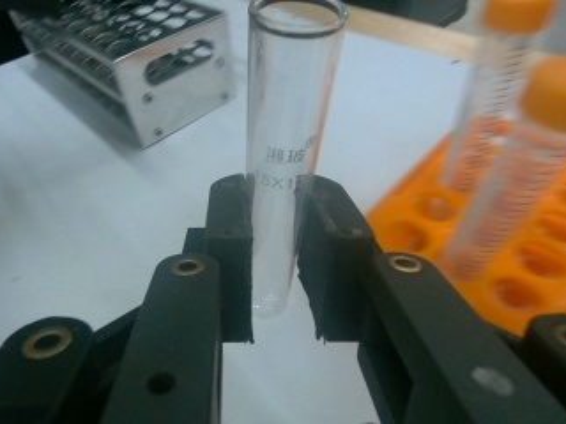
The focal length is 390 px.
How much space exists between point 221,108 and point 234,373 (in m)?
0.229

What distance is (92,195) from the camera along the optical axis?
26.7 cm

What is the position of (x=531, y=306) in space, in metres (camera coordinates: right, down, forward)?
(0.091, 0.035, 0.150)

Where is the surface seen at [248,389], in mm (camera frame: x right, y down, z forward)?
(-16, 82, 176)

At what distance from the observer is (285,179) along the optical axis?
0.235ft

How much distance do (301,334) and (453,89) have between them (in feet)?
0.835

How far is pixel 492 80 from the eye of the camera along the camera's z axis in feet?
0.500

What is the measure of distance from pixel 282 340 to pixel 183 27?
0.756 feet

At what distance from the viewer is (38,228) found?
0.810 feet

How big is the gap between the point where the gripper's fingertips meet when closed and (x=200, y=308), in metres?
0.061

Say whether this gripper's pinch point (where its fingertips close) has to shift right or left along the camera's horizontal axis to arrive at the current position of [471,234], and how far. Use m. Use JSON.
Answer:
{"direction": "right", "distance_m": 0.068}

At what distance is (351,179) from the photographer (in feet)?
0.882

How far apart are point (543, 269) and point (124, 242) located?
0.710 feet

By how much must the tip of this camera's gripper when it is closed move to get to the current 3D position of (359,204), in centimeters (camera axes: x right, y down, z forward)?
(5.1, -1.2, 13.9)

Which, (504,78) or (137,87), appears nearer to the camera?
(504,78)

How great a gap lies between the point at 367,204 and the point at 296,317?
9.1 centimetres

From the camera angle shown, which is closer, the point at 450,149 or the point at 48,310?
the point at 450,149

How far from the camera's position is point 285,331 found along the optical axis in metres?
0.195

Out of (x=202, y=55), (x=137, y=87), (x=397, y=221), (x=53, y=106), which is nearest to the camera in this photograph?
(x=397, y=221)

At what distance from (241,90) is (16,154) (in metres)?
0.202

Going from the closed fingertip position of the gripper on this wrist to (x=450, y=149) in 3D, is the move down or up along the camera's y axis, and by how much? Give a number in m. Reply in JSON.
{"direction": "up", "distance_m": 0.035}

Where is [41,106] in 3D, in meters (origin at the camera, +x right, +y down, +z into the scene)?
(-0.236, -0.103, 0.352)

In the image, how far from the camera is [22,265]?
8.91 inches

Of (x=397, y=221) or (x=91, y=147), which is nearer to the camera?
(x=397, y=221)

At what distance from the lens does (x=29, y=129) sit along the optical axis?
32.7cm

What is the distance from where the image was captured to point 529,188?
4.69 inches

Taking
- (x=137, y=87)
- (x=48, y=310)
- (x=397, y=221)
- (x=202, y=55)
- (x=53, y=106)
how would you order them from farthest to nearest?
(x=53, y=106)
(x=202, y=55)
(x=137, y=87)
(x=48, y=310)
(x=397, y=221)
